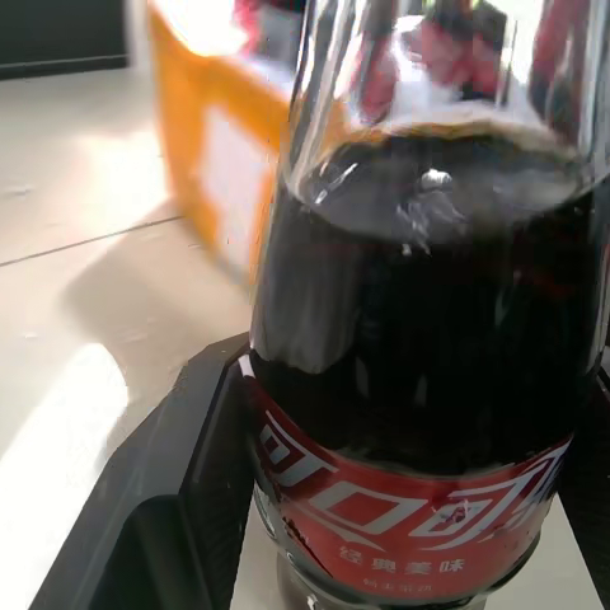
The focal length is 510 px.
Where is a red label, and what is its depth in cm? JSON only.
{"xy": [397, 536], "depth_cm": 6.7}
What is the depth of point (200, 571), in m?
0.063
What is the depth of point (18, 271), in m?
0.229
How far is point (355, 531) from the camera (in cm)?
6.8
